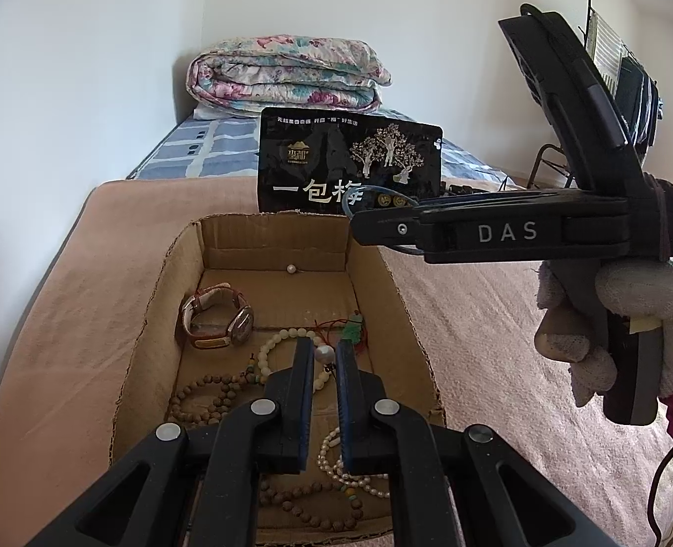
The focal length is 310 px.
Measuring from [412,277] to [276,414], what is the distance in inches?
11.32

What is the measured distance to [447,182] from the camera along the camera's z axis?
0.597 meters

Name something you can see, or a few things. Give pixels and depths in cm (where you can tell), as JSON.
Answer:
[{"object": "open cardboard box", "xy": [153, 304], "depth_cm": 18.4}, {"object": "loose pearl", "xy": [290, 268], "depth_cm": 30.9}, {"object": "watch", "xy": [217, 319], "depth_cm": 24.8}, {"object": "cream bead bracelet", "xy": [282, 339]}, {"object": "pearl strand", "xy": [337, 469]}, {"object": "pearl earring", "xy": [325, 354], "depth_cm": 23.3}]

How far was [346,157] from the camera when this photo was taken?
356 mm

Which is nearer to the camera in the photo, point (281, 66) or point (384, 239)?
point (384, 239)

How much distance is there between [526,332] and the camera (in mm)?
290

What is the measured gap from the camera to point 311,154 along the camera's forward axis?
1.135 ft

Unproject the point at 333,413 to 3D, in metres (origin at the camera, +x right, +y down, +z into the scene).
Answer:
(-0.001, 0.099, 0.200)

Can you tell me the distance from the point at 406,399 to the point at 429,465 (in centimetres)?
13.7

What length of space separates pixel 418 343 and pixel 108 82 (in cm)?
64.1

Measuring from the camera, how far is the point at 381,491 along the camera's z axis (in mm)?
156

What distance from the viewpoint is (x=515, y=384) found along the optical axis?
9.31 inches

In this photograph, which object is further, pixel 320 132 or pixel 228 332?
pixel 320 132

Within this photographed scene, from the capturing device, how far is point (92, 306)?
0.772 feet

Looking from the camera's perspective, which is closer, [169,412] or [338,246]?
[169,412]

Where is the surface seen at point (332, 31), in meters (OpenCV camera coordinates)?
(-0.002, -1.205, 1.179)

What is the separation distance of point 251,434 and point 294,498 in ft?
0.416

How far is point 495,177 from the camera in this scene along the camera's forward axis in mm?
766
